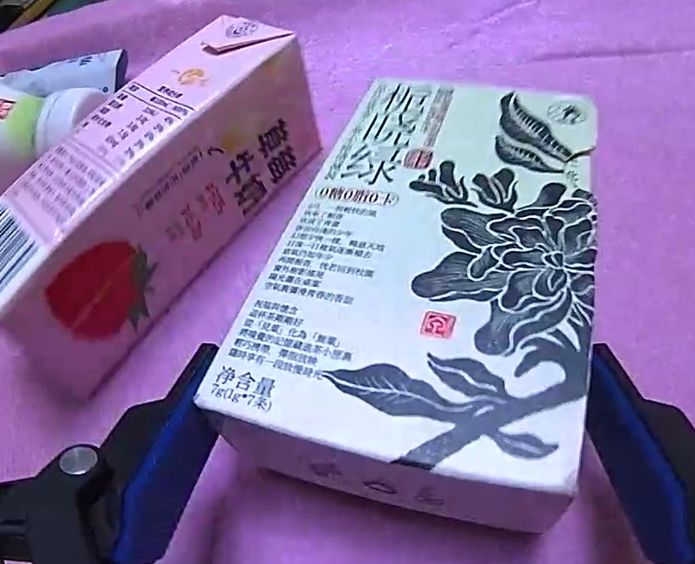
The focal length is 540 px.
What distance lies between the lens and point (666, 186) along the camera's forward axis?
5.82 inches

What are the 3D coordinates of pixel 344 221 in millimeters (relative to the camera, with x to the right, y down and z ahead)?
(-1, -13, 117)

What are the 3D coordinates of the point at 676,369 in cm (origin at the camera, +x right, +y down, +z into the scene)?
(8.4, 2.5, 12.0)

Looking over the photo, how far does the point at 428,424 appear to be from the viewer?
0.286 feet

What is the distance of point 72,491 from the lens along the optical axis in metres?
0.069

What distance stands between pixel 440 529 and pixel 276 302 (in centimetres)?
6.3

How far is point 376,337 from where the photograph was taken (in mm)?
98

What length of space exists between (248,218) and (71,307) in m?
0.064

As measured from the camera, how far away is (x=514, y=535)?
10.8cm

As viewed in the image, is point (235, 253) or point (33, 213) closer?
point (33, 213)

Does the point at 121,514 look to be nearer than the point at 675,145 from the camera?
Yes

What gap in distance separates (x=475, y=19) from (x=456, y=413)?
0.176 m

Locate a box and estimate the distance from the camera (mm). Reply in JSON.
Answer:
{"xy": [432, 273], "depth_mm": 105}

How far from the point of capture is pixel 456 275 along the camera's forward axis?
0.342 ft

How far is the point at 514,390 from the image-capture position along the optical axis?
0.088 meters

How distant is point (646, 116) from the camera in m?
0.163

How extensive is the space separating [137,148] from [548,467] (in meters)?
0.115

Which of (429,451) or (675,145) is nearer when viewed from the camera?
(429,451)
